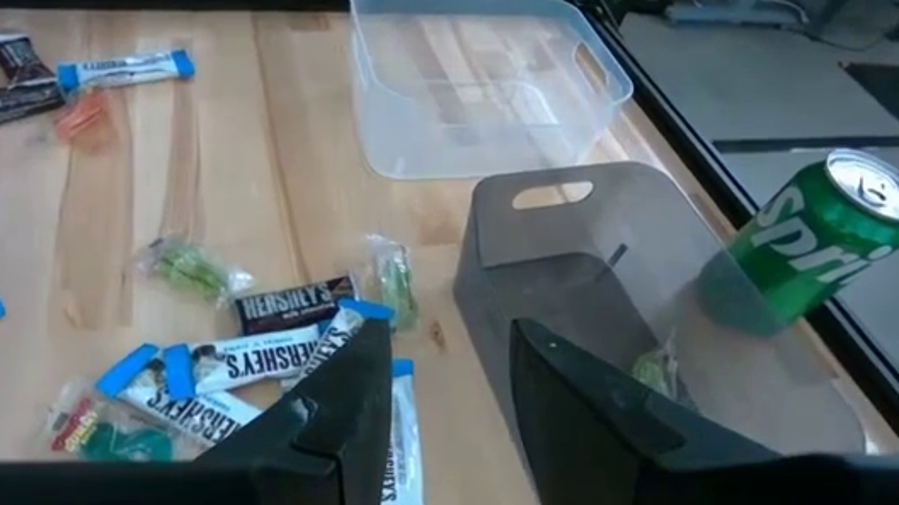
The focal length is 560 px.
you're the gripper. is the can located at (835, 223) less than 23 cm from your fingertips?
No.
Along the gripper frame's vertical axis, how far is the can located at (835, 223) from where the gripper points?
3.4 cm down.
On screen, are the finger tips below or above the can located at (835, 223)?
Below.
